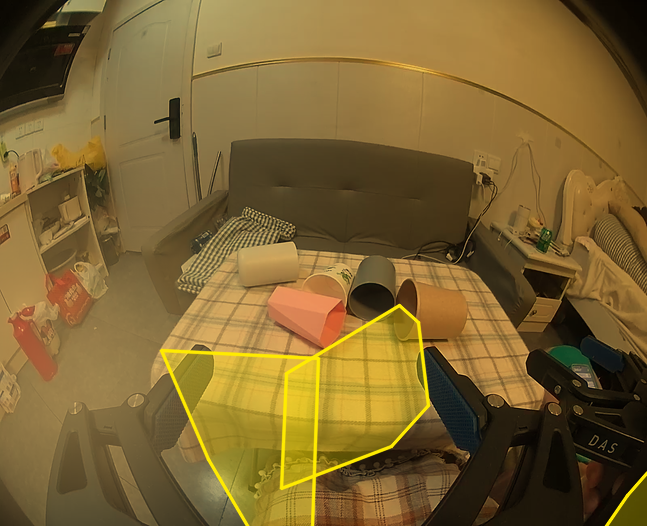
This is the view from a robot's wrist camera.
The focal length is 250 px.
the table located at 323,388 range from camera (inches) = 10.5
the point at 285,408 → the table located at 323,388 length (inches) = 2.0
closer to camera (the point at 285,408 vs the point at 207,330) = point at 285,408
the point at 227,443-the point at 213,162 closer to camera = point at 227,443
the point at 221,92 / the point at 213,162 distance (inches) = 15.6
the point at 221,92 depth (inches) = 37.4
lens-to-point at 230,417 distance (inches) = 9.6
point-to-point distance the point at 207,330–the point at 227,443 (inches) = 6.8
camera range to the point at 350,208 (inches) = 41.4
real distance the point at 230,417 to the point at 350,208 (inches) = 38.1
